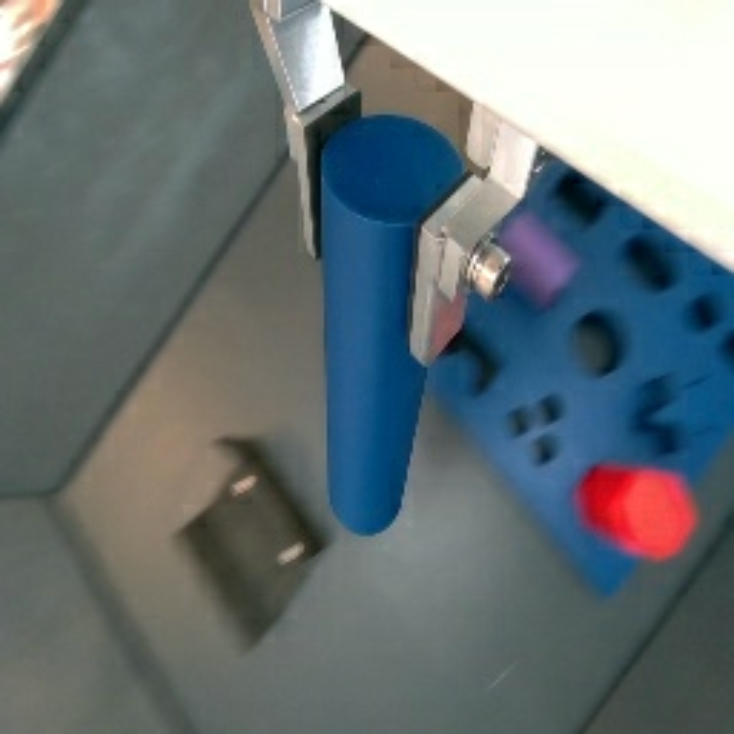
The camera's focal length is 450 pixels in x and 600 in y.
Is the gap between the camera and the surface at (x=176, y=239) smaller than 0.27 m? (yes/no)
No.

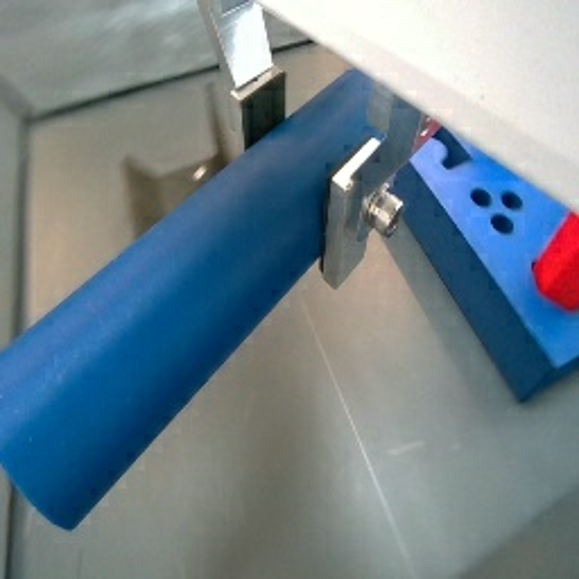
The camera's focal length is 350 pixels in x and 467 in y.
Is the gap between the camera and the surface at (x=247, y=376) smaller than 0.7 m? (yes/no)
Yes.

